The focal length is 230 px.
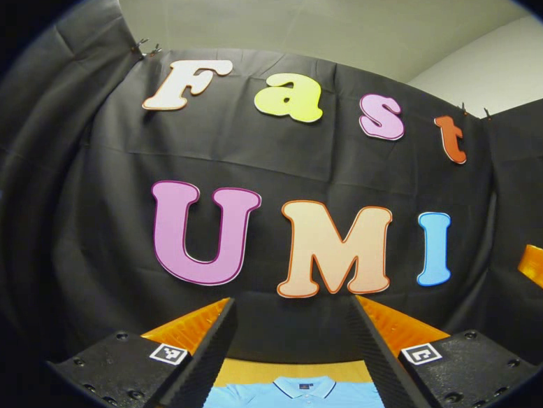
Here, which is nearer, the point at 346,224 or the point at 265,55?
the point at 346,224

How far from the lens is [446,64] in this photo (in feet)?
4.73

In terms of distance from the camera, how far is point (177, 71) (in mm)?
671

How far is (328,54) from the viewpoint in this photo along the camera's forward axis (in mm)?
1892

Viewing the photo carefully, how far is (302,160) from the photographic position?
0.63 m

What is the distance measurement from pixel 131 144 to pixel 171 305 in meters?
0.56

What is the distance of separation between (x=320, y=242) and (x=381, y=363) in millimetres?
510

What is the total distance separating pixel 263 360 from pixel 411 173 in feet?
2.79

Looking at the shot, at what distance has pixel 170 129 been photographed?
2.009 feet

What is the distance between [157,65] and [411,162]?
3.620 feet

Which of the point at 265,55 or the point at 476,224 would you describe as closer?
the point at 476,224

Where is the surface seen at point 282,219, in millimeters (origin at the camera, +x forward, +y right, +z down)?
(578, 29, 45)

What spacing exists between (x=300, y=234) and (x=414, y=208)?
387 millimetres

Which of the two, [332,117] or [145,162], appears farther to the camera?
[332,117]

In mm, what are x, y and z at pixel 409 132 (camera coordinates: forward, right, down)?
(699, 524, -316)

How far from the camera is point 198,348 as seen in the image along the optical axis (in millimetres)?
83

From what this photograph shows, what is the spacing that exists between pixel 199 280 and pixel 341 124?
2.303 feet

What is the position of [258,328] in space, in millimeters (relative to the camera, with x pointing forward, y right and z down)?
(534, -47, 392)

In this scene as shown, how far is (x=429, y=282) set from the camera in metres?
0.55

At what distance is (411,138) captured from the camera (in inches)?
27.26

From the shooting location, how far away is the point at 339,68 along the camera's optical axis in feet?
2.48
